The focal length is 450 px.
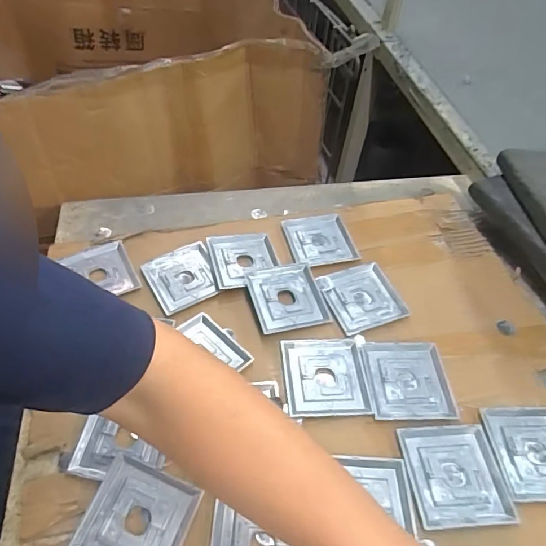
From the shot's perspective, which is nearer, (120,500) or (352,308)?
(120,500)

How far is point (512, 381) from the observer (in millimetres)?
530

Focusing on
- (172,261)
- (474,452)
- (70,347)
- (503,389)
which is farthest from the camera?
(172,261)

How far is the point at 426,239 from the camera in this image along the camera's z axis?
0.657 metres

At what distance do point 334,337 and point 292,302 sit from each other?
0.068m

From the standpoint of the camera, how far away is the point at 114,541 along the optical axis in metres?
0.388

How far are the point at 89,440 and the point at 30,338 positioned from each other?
0.235 m

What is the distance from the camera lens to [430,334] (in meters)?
0.556

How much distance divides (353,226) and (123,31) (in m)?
1.128

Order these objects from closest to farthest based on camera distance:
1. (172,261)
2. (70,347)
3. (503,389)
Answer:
1. (70,347)
2. (503,389)
3. (172,261)

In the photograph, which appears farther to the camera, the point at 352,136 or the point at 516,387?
the point at 352,136

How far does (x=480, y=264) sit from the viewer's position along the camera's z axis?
64.2 cm

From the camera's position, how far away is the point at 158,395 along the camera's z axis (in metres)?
0.262

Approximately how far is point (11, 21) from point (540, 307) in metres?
1.618

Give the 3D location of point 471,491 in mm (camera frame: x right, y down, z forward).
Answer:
(189, 209, 449)

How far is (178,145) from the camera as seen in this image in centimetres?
78.1

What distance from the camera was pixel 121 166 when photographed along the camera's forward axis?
2.476ft

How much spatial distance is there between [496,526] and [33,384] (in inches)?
16.55

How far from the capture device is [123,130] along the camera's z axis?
72.1 centimetres

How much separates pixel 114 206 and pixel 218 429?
1.610ft

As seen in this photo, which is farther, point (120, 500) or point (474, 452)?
point (474, 452)

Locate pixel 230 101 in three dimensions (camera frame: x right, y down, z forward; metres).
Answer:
(-0.074, -0.299, 0.761)

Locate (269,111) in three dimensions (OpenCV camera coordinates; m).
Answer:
(-0.007, -0.288, 0.790)
